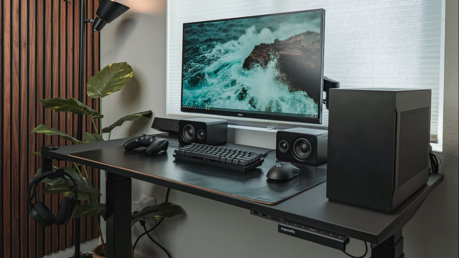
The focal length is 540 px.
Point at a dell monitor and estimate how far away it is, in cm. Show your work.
Pixel: (255, 67)
Endpoints: (182, 69), (322, 63)
Size in pixels = √((322 - 182)² + (69 - 63)²) = 140 px
True size ≈ 50.1 cm
Distance from the camera = focal length · true size / size in pixels = 540 · 50.1 / 140 = 193.2 cm
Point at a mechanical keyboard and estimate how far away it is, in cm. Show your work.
Pixel: (219, 157)
Endpoints: (174, 150), (262, 162)
Size in pixels = √((262 - 174)² + (162 - 150)²) = 89 px
True size ≈ 29.4 cm
Distance from the camera = focal length · true size / size in pixels = 540 · 29.4 / 89 = 178.4 cm
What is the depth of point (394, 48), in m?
1.89
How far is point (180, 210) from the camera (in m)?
2.45
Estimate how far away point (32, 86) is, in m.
2.60
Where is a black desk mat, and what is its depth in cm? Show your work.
Pixel: (210, 173)
Endpoints: (71, 155), (322, 182)
Size in pixels = √((322 - 71)² + (182 - 155)²) = 252 px
True size ≈ 78.2 cm
Distance from the camera = focal length · true size / size in pixels = 540 · 78.2 / 252 = 167.6 cm
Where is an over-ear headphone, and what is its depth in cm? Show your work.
Pixel: (43, 209)
Endpoints: (47, 226), (57, 169)
Size in pixels = √((57 - 47)² + (226 - 169)²) = 58 px
True size ≈ 20.0 cm
Distance from the camera = focal length · true size / size in pixels = 540 · 20.0 / 58 = 186.2 cm
